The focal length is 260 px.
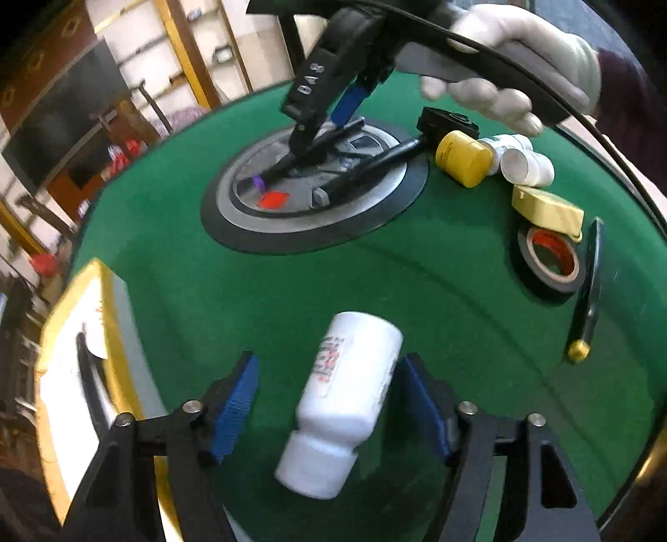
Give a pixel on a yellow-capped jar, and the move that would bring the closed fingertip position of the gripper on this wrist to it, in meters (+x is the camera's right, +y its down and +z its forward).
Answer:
(463,158), offset (0.112, -0.143, 0.043)

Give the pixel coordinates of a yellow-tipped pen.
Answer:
(588, 292)

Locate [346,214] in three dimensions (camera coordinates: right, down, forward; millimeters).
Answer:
(14, -61, 205)

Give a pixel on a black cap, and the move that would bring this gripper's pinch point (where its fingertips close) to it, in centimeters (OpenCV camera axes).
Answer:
(446, 123), offset (11.4, -19.5, 6.3)

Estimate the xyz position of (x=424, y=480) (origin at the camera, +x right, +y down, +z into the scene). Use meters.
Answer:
(0.052, 0.105, 0.104)

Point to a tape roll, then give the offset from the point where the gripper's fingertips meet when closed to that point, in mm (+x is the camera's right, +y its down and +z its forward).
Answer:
(550,259), offset (165, -57, 8)

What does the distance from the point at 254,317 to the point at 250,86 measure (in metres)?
2.171

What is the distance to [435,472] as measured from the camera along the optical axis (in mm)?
105

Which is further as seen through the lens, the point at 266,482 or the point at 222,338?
the point at 222,338

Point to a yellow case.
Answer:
(546,208)

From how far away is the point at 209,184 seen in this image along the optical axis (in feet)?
0.914

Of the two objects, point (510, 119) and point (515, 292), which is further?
point (515, 292)

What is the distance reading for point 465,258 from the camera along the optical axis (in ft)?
0.549

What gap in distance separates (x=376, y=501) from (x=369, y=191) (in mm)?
231

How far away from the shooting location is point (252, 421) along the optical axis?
0.450ft

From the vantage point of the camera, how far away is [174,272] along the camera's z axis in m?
0.213

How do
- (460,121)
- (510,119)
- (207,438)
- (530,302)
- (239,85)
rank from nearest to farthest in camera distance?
1. (207,438)
2. (510,119)
3. (530,302)
4. (460,121)
5. (239,85)

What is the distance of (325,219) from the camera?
0.206 m

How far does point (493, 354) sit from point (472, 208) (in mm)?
126

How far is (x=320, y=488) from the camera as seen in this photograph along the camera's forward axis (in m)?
0.085

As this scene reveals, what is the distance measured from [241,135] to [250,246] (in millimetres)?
258

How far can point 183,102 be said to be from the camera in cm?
138.8

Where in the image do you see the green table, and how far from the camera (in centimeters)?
(291, 300), 17.5 centimeters
